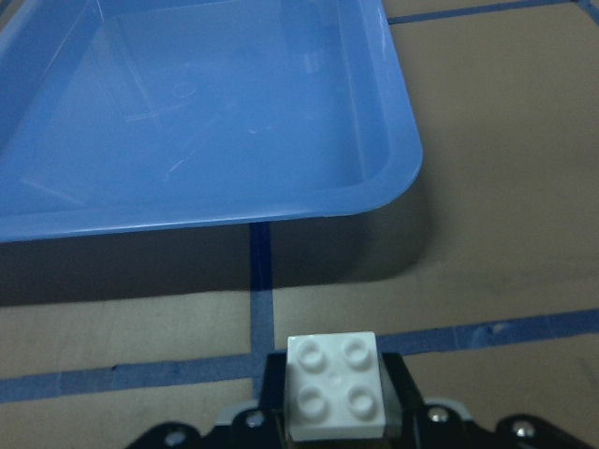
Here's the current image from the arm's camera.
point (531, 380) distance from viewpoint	16.0 centimetres
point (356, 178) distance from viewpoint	22.8 centimetres
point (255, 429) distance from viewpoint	10.9 centimetres
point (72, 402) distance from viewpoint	17.2 centimetres
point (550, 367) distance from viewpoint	16.2 centimetres
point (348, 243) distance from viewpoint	20.3 centimetres
